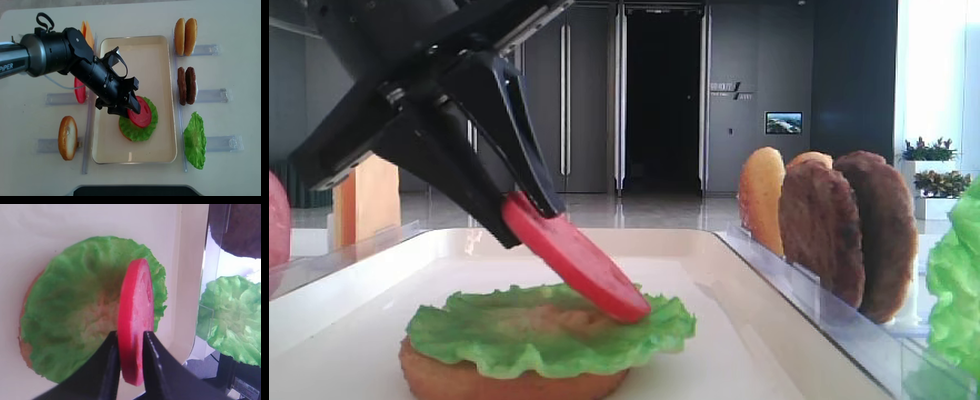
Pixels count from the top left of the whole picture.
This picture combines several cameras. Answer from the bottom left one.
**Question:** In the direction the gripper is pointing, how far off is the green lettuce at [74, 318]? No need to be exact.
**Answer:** 2 cm.

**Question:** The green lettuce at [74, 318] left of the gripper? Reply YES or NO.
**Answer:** YES.

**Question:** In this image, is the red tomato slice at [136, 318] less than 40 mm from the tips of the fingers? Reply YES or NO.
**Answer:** YES.

